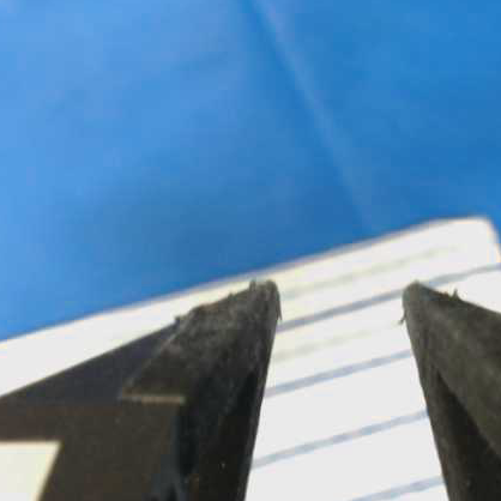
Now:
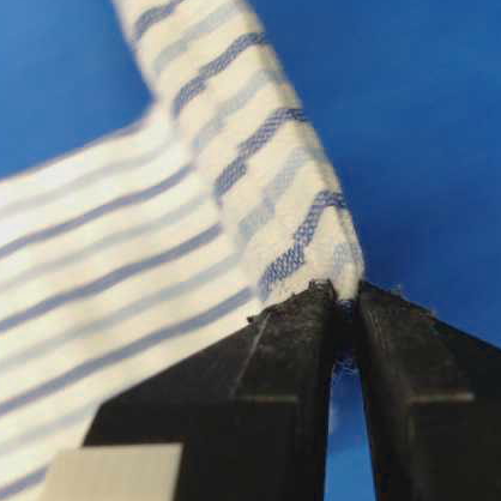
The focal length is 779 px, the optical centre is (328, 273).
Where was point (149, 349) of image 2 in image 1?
[305, 446]
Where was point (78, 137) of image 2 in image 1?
[262, 252]
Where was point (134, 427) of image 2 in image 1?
on the gripper
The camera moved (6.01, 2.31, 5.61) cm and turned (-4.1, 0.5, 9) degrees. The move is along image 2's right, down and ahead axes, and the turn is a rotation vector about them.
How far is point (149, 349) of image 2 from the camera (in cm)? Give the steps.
In image 1: (305, 446)
Lens distortion: small
Without the rotation = (305, 446) rotated by (4.1, -0.5, -9) degrees = (321, 391)
Parallax in x = 321 - 149 = 172 px
Pixels from centre = 321 - 328 = -7 px
Depth = (focal length × move right - pixels from centre × move ahead) / parallax = (779 × 6.01 - (-7) × 5.61) / 172 = (4681.79 - (-39.27)) / 172 = 4721.06 / 172 = 27.4 cm
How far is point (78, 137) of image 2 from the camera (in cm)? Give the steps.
In image 1: (262, 252)
Lens distortion: small
Without the rotation = (262, 252) rotated by (4.1, -0.5, -9) degrees = (248, 207)
Parallax in x = 248 - 78 = 170 px
Pixels from centre = 248 - 328 = -80 px
Depth = (focal length × move right - pixels from centre × move ahead) / parallax = (779 × 6.01 - (-80) × 5.61) / 170 = (4681.79 - (-448.8)) / 170 = 5130.59 / 170 = 30.2 cm
